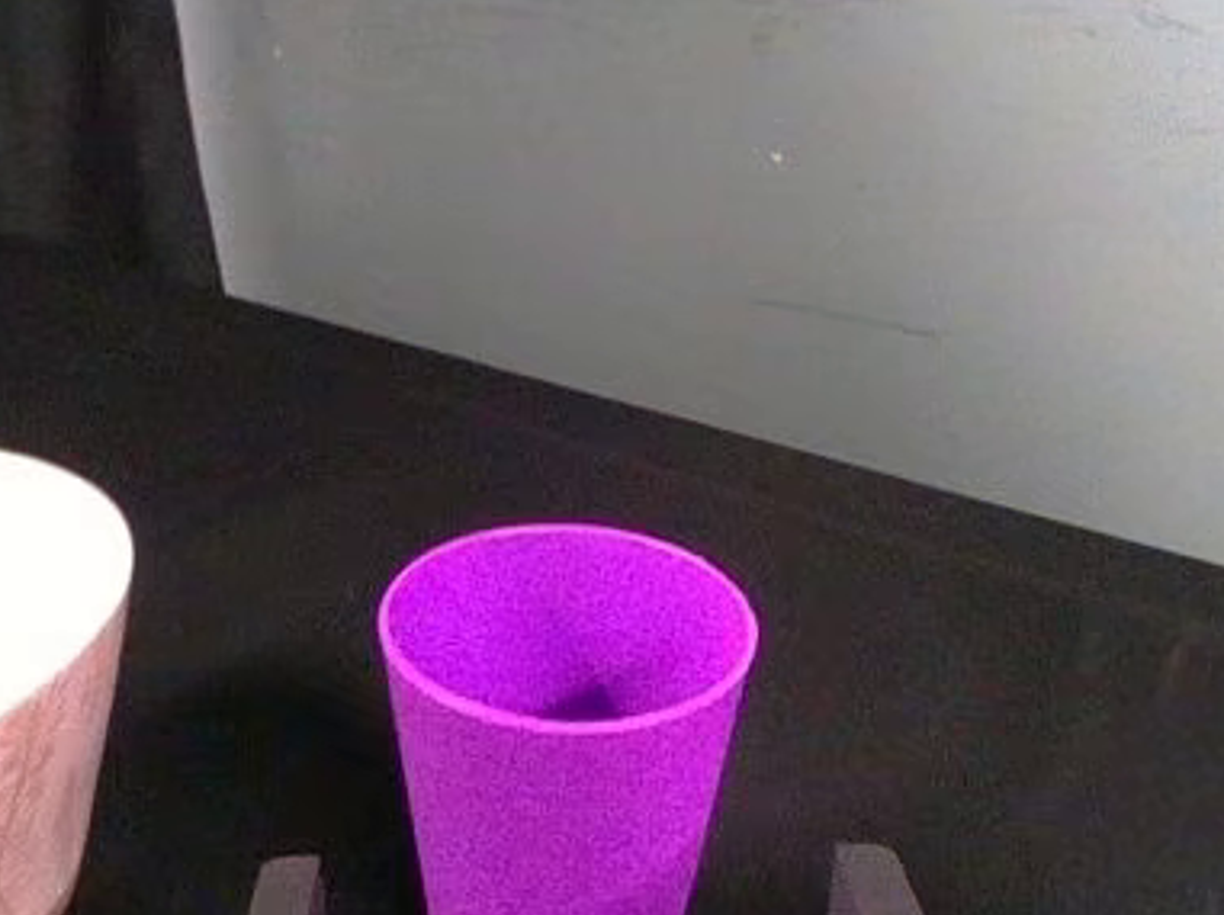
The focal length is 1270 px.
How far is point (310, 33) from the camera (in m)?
0.928
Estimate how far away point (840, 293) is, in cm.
75.9
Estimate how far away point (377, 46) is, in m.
0.897
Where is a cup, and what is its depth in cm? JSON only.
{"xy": [567, 659], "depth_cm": 25.7}
